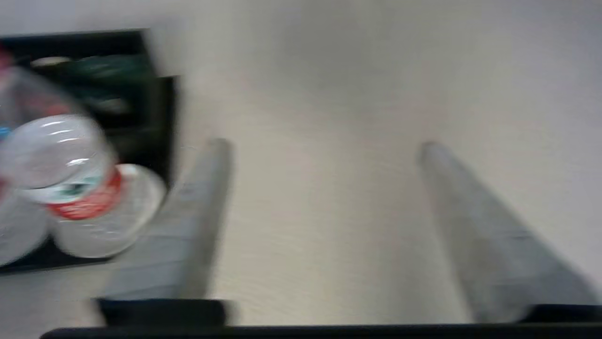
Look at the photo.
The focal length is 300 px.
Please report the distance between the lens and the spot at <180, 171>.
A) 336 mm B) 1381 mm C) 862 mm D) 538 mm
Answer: A
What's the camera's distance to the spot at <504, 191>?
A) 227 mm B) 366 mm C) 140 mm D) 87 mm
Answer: B
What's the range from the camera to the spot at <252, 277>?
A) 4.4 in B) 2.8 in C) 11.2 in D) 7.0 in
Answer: C
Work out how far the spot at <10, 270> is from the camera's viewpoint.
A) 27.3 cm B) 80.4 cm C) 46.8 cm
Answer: A
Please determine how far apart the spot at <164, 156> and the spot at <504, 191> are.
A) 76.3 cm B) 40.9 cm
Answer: B
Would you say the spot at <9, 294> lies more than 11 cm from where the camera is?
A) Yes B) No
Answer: A
